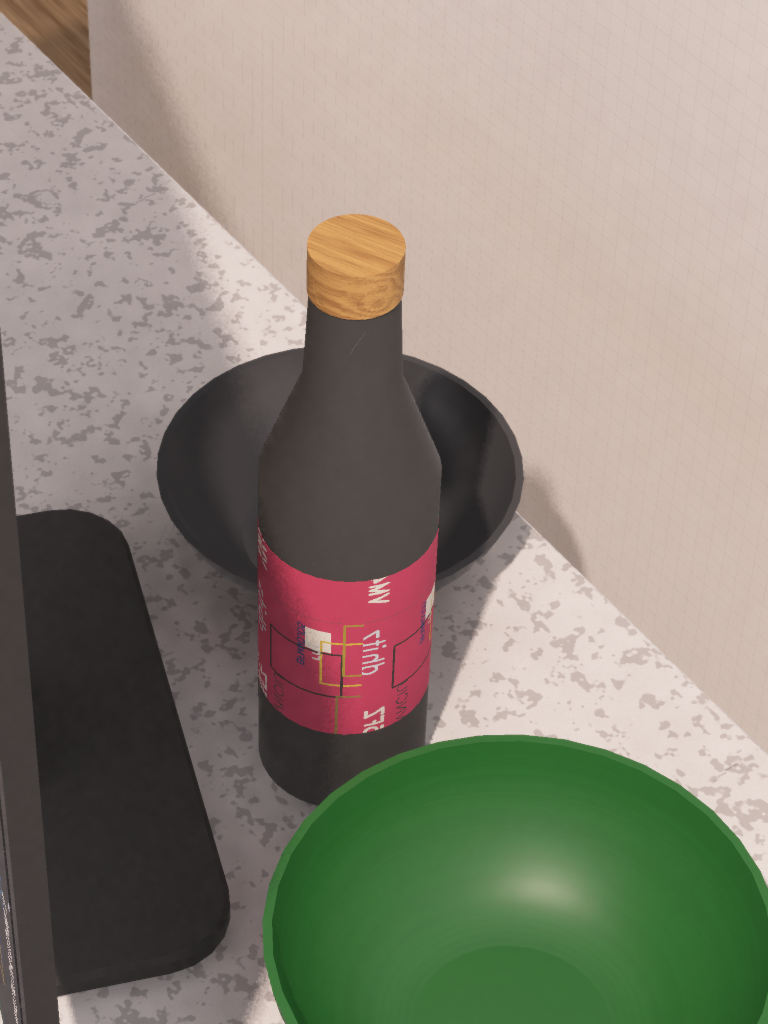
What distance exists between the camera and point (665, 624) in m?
1.282

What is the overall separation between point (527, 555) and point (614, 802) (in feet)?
0.530

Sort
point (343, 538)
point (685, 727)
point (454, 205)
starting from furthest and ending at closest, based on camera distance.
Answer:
1. point (454, 205)
2. point (685, 727)
3. point (343, 538)

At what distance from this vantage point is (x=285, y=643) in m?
0.955

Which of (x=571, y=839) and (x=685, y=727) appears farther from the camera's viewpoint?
(x=685, y=727)

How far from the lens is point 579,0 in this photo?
3.748 feet

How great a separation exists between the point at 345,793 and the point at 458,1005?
80mm

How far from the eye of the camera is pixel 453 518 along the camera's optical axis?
3.595 ft

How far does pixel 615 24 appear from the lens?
112.8 centimetres

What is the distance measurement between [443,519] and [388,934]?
20.3cm

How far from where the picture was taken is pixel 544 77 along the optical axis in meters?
1.186

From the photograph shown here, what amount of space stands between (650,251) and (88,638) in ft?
0.970

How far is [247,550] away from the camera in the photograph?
42.80 inches

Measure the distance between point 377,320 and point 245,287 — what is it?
13.53 inches

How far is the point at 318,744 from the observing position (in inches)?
38.63

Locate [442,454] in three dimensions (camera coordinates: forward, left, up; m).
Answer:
(1.112, -0.023, 0.022)

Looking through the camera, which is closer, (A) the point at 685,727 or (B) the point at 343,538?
(B) the point at 343,538

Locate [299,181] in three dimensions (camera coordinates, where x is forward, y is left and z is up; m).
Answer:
(1.409, 0.042, 0.164)

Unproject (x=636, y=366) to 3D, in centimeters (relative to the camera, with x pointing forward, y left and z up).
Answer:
(121.6, -10.8, 6.2)

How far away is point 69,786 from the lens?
99.4 cm

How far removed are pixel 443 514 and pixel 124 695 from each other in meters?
0.153

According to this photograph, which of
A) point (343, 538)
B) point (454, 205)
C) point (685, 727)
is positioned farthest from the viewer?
point (454, 205)

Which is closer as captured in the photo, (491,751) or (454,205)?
(491,751)
